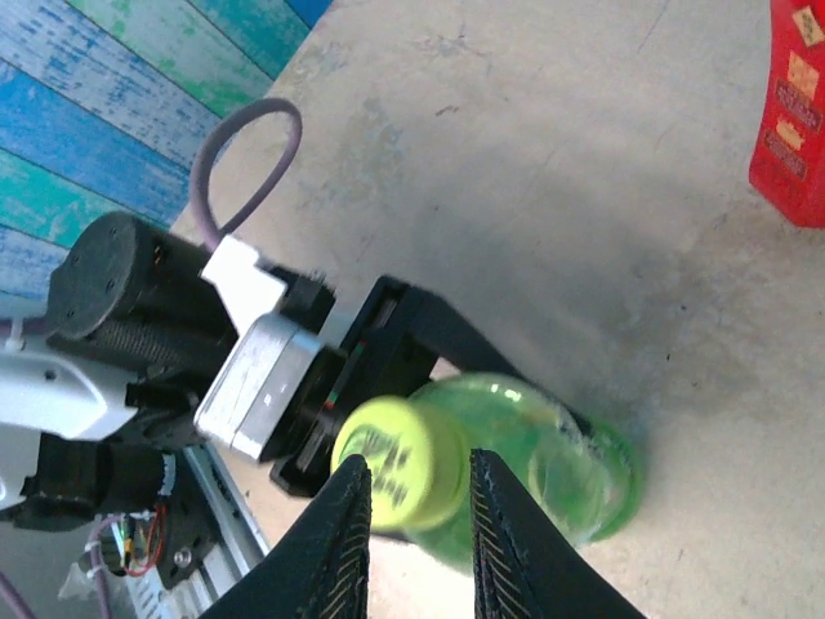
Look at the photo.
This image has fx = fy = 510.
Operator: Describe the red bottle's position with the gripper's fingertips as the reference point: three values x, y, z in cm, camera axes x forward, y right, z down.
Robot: 14.2, 17.8, -10.4
